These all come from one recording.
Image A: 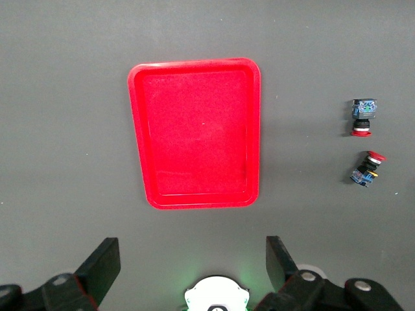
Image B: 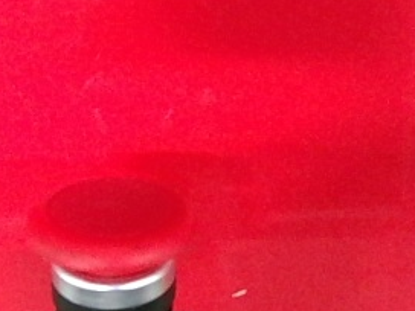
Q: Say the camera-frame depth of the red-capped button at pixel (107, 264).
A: The red-capped button at pixel (107, 264) lies at roughly 122 millimeters from the camera.
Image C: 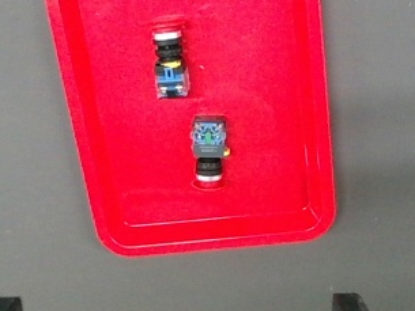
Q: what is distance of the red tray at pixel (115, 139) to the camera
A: The distance between the camera and the red tray at pixel (115, 139) comes out to 584 millimeters.
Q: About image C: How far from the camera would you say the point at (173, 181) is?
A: The distance from the camera to the point at (173, 181) is 596 millimeters.
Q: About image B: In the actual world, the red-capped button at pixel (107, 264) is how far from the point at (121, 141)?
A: The 3D distance between the red-capped button at pixel (107, 264) and the point at (121, 141) comes to 61 millimeters.
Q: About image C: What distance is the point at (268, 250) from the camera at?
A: The z-distance from the camera to the point at (268, 250) is 616 millimeters.
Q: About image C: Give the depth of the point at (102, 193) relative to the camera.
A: The point at (102, 193) is at a depth of 592 millimeters.
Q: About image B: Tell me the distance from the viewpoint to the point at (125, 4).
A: The camera sees the point at (125, 4) at a depth of 158 millimeters.
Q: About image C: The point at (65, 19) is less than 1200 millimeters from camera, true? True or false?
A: true
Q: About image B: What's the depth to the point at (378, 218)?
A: The point at (378, 218) has a depth from the camera of 192 millimeters.
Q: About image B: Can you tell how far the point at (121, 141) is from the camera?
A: Seen from the camera, the point at (121, 141) lies at a depth of 176 millimeters.
